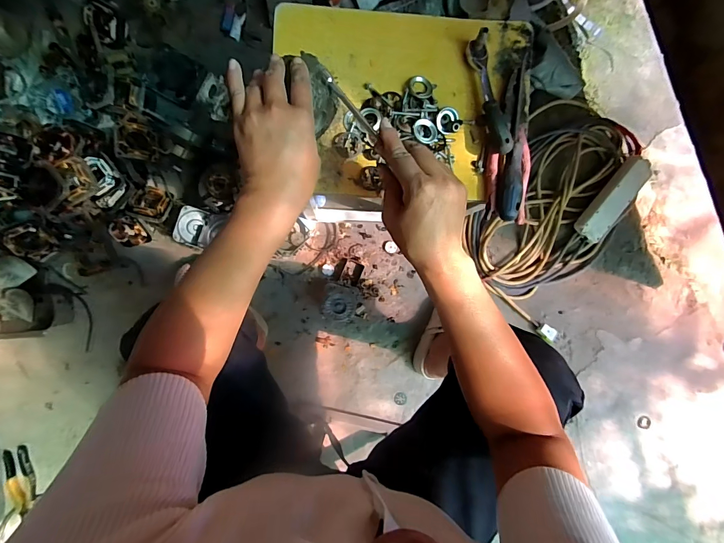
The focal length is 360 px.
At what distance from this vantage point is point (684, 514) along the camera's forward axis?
93.7cm

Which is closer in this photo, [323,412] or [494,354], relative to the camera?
[494,354]

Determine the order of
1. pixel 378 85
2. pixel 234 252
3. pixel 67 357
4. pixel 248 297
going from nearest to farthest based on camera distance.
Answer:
pixel 234 252 → pixel 248 297 → pixel 378 85 → pixel 67 357

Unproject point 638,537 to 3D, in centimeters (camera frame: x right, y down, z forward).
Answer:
(70.8, 68.1, 91.7)

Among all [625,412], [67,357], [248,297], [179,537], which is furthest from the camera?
[625,412]

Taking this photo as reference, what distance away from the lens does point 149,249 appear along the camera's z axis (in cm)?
86.8

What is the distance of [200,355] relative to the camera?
33.4 centimetres

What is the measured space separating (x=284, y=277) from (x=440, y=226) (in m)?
0.607

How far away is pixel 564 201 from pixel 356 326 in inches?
23.72

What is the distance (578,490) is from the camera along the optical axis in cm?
29.6

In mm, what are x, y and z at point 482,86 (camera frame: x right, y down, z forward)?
(154, -237, 460)

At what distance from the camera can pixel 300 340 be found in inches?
34.80

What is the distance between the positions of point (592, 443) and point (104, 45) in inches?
60.52

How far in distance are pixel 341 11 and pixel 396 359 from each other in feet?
2.371

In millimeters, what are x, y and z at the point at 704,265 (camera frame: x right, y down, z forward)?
(936, -16, 980)

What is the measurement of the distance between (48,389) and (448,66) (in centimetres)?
104.6

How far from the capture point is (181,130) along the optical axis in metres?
0.804

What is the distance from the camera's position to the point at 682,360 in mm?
938

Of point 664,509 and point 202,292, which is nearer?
point 202,292

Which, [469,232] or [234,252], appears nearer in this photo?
[234,252]

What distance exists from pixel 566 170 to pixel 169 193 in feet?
3.132

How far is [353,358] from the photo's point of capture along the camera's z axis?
2.940 feet

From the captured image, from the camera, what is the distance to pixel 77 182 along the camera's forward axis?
732mm
